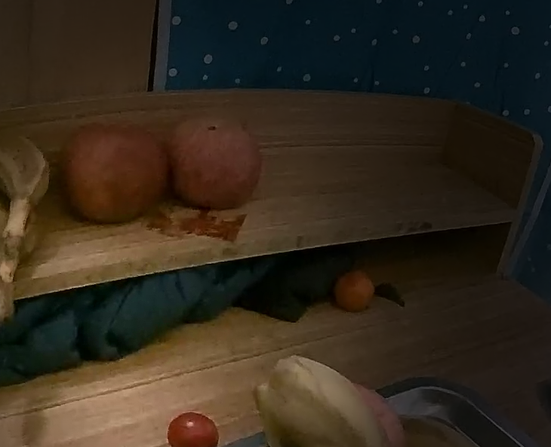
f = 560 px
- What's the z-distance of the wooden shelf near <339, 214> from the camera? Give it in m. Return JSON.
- {"result_m": 0.401}
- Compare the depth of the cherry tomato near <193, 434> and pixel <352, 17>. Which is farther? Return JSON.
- {"result": "pixel <352, 17>"}
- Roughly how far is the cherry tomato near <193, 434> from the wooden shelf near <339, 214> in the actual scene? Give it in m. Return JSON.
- {"result_m": 0.198}
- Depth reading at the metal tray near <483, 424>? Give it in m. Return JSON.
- {"result_m": 0.292}
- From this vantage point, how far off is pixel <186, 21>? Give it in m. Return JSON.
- {"result_m": 0.396}
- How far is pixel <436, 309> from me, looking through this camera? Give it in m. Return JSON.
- {"result_m": 0.423}
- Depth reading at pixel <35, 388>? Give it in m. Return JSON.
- {"result_m": 0.298}
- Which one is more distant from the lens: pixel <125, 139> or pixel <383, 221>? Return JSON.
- {"result": "pixel <383, 221>"}
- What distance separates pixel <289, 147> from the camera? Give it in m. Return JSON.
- {"result_m": 0.458}
